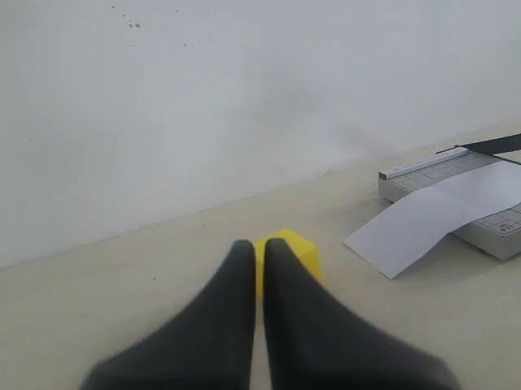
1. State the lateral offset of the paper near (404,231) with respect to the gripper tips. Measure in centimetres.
19.4 centimetres to the right
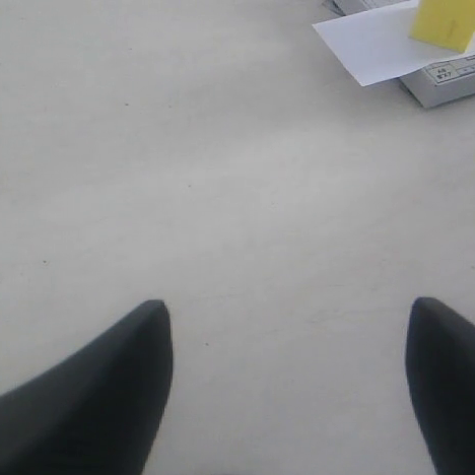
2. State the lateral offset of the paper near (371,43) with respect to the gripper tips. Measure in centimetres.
9.3 centimetres to the right
